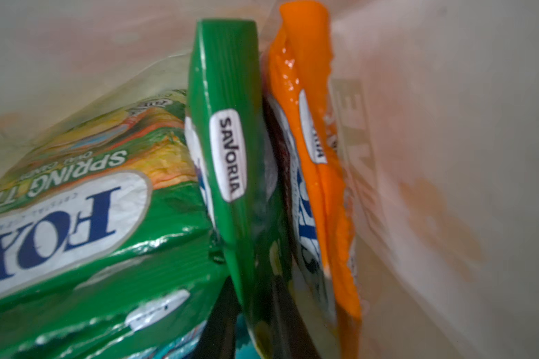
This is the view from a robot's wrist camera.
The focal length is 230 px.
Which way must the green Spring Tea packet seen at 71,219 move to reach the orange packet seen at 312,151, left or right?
Right.
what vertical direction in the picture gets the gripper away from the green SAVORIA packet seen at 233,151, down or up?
Down.
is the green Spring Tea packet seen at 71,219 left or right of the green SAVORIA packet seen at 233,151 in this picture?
Left.
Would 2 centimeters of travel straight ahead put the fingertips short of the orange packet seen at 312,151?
No.
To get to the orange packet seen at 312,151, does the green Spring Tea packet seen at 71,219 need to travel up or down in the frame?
Up.
